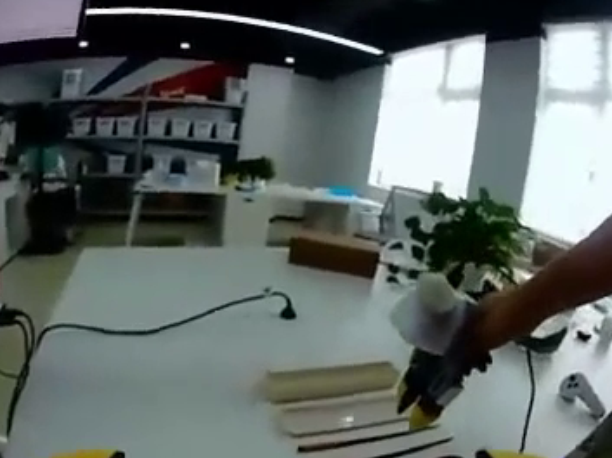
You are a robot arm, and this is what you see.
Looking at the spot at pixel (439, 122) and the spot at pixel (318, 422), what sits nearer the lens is the spot at pixel (318, 422).
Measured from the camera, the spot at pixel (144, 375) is 0.5 meters away.
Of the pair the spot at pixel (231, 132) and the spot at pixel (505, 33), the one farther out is the spot at pixel (231, 132).
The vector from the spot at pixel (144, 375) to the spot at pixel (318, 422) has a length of 0.3 meters.
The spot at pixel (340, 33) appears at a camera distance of 4.8 meters.
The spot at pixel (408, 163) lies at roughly 4.3 meters from the camera.
